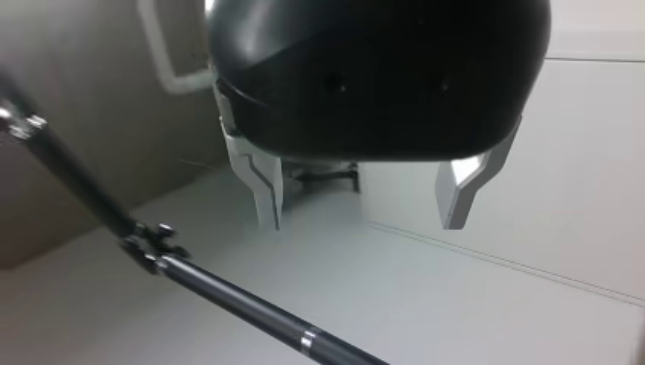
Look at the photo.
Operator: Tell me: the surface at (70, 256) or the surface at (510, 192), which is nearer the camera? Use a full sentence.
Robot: In this photo, of the surface at (70, 256) and the surface at (510, 192), the one closer to the camera is the surface at (510, 192).
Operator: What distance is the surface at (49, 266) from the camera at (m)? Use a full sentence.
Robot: From the lens, the surface at (49, 266) is about 1.83 meters away.
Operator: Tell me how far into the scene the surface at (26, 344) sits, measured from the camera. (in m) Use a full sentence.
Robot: The estimated depth of the surface at (26, 344) from the camera is 1.43 meters.
